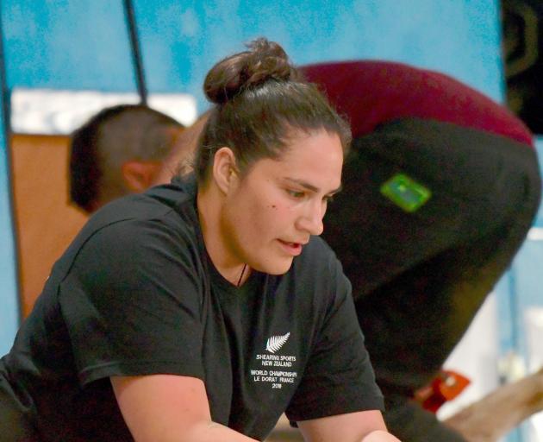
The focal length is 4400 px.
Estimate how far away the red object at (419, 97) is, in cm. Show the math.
Endpoints: (302, 67), (531, 145)
True span: about 34.3 cm
Apparent span = sqrt((531 - 302)^2 + (145 - 67)^2) = 242 px
Depth = focal length * true span / apparent span = 4400 * 34.3 / 242 = 623.6 cm
